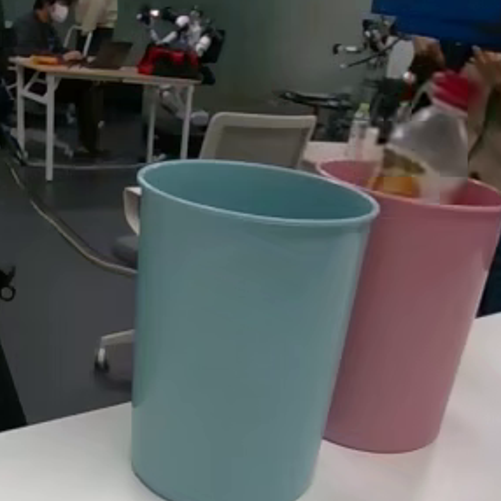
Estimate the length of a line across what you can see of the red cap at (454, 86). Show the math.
True size ~ 2.5 cm
Edges: (447, 104), (460, 73)
Size in pixels = sqrt((460 - 447)**2 + (104 - 73)**2) = 34 px
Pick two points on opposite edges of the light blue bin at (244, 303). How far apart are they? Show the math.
True size ~ 12.6 cm
Edges: (138, 322), (338, 355)
Size in pixels = sqrt((338 - 138)**2 + (355 - 322)**2) = 203 px
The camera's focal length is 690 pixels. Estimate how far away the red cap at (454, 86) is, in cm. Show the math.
Depth = focal length * true size / size in pixels = 690 * 2.5 / 34 = 50.7 cm
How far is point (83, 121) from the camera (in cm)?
461.3
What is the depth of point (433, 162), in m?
0.509
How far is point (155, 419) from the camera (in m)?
0.435
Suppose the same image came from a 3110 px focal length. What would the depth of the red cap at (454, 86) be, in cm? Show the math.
Depth = focal length * true size / size in pixels = 3110 * 2.5 / 34 = 228.7 cm
